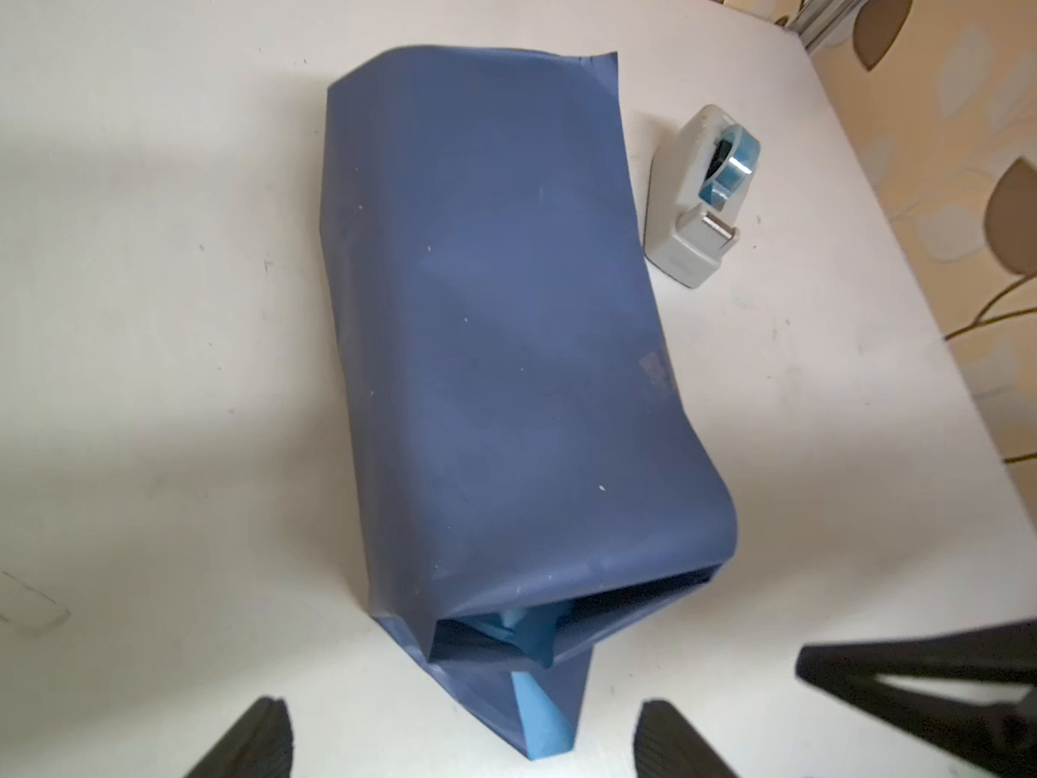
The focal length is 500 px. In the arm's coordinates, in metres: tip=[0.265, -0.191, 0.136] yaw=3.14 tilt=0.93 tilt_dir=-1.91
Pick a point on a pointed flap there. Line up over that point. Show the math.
Pointed flap there: at (543, 720)
Where the gripper would land: (332, 698)
Error right in the picture ~ 0.099 m
Error up in the picture ~ -0.012 m
Picture right, in the arm's axes = (cos(yaw), sin(yaw)) = (cos(3.14), sin(3.14)) = (-1.000, 0.002)
Picture up, in the arm's axes = (-sin(yaw), cos(yaw)) = (-0.002, -1.000)
Move = error right * picture right + error up * picture up = 0.099 * (-1.000, 0.002) + (-0.012) * (-0.002, -1.000) = (-0.099, 0.012) m
Target = tip + move = (0.265, -0.191) + (-0.099, 0.012) = (0.166, -0.179) m
Distance to move = sqrt((-0.099)**2 + 0.012**2) = 0.100 m
Lined up before moving (within 0.02 m)? 0.100 >= 0.02, so no
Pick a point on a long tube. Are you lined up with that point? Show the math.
Long tube: at (495, 333)
Where the gripper would land: (332, 698)
Error right in the picture ~ 0.035 m
Error up in the picture ~ 0.119 m
Picture right, in the arm's axes = (cos(yaw), sin(yaw)) = (cos(3.14), sin(3.14)) = (-1.000, 0.002)
Picture up, in the arm's axes = (-sin(yaw), cos(yaw)) = (-0.002, -1.000)
Move = error right * picture right + error up * picture up = 0.035 * (-1.000, 0.002) + 0.119 * (-0.002, -1.000) = (-0.035, -0.119) m
Target = tip + move = (0.265, -0.191) + (-0.035, -0.119) = (0.230, -0.310) m
Distance to move = sqrt((-0.035)**2 + (-0.119)**2) = 0.124 m
Lined up (within 0.02 m)? 0.124 >= 0.02, so no
